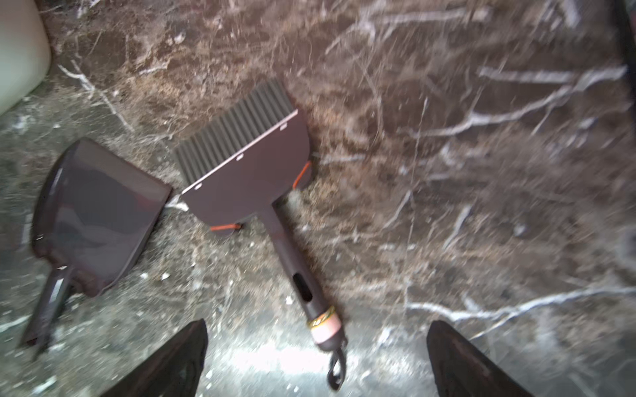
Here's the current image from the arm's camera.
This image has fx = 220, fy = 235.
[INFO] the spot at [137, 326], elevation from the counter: 0 centimetres
